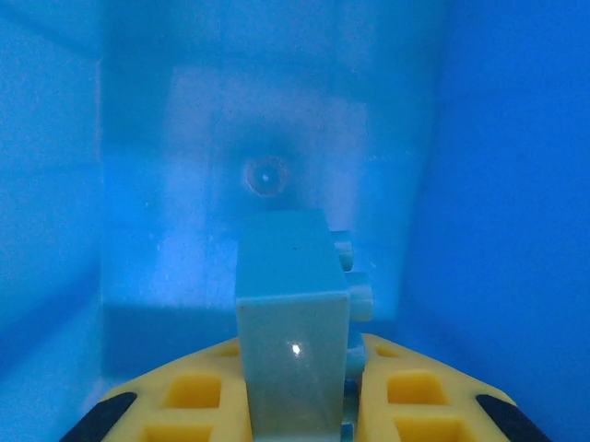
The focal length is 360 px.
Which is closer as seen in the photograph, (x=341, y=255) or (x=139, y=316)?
(x=341, y=255)

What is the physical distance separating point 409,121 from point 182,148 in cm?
9.0

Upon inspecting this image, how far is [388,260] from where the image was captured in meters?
0.156

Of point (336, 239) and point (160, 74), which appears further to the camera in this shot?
point (160, 74)

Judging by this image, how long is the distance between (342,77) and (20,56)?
0.100 metres

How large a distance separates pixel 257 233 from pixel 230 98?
0.252 ft

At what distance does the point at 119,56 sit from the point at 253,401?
0.408ft

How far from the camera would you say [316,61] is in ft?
0.445

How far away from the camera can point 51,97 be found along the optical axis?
4.04 inches

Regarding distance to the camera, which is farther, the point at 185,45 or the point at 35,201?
the point at 185,45

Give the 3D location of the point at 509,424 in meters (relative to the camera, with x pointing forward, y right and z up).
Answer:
(0.055, 0.032, -0.031)

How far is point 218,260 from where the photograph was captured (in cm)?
14.8

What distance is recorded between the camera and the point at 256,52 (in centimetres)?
13.2

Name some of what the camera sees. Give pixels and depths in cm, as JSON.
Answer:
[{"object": "light blue brick", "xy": [293, 314], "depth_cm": 6.0}]

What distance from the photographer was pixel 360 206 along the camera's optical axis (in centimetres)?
15.0

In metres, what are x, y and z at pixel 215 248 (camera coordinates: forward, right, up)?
(0.147, -0.034, -0.011)

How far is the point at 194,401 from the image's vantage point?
6.1 centimetres

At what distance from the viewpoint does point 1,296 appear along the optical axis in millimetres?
91
